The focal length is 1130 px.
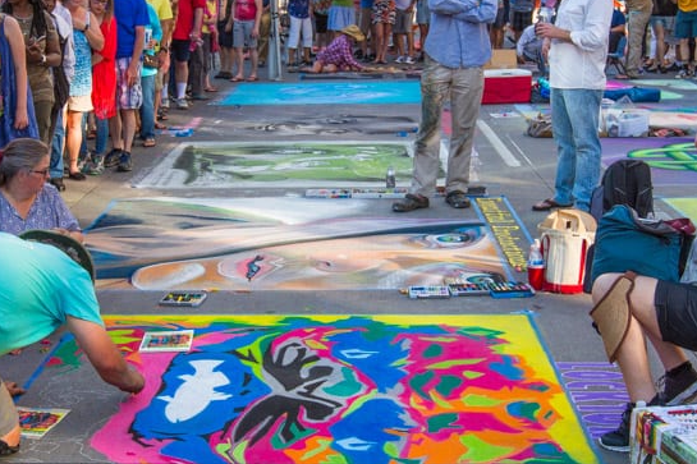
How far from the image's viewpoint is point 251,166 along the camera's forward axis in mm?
10538

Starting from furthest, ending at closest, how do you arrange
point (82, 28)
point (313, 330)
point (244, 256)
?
point (82, 28)
point (244, 256)
point (313, 330)

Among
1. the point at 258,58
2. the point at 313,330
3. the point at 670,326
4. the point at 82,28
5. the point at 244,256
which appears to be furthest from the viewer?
the point at 258,58

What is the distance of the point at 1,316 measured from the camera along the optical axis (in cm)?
398

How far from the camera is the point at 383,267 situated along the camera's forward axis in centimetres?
703

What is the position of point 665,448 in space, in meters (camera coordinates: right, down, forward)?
(1.06, 0.72, 3.86)

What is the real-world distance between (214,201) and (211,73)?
10.1 metres

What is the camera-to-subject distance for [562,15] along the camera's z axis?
797 cm

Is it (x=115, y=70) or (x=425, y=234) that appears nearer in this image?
(x=425, y=234)

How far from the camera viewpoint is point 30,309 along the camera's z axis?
4035mm

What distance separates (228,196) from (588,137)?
115 inches

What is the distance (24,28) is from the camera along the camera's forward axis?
321 inches

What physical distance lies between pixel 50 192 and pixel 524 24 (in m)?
17.3

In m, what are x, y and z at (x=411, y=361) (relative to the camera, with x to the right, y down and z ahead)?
(0.29, 0.61, 5.38)

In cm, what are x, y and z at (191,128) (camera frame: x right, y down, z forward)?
(-180, -118, 1288)

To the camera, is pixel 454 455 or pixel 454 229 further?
pixel 454 229

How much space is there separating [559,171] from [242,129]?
536 cm

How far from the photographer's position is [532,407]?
4845 millimetres

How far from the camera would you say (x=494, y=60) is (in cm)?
1741

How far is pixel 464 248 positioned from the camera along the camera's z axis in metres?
7.48

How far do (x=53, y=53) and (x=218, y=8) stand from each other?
8.25 metres

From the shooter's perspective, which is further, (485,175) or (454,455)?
(485,175)

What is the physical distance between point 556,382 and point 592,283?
2.63 ft
